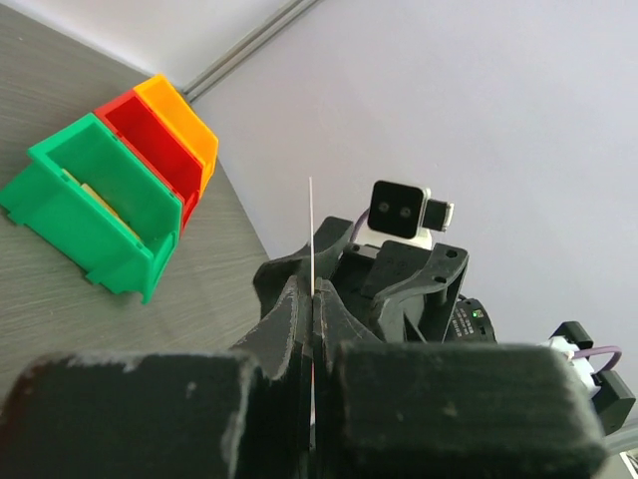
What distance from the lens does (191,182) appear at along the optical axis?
602 millimetres

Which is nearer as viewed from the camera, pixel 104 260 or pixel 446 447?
pixel 446 447

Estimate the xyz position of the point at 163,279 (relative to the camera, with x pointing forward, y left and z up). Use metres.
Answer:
(0.511, 0.204, -0.050)

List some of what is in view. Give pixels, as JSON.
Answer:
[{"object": "credit card", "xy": [311, 224]}]

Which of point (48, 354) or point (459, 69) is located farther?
point (459, 69)

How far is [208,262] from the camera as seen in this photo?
0.621 metres

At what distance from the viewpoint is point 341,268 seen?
0.953 ft

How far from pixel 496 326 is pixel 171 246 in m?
0.572

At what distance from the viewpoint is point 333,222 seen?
11.47 inches

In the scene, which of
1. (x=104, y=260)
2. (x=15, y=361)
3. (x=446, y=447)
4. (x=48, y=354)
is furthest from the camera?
(x=104, y=260)

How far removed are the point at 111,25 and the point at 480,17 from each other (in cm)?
66.0

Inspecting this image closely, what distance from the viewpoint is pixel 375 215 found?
0.315 meters

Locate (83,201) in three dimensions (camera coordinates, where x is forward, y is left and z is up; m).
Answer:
(0.359, 0.219, 0.037)

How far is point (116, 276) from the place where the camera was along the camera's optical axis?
413 millimetres

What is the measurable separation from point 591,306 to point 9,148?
0.860 meters

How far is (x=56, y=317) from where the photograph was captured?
0.360 metres

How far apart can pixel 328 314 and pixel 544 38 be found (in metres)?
0.793

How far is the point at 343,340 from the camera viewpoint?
87 mm
